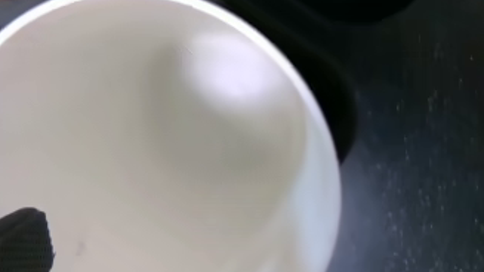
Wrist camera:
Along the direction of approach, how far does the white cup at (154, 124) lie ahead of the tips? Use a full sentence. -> Along where the gripper points, the separation between its tips and the white cup at (154, 124) is 5.9 cm.
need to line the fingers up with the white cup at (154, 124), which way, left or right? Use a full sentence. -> To reach the white cup at (154, 124), the hand has to go left.
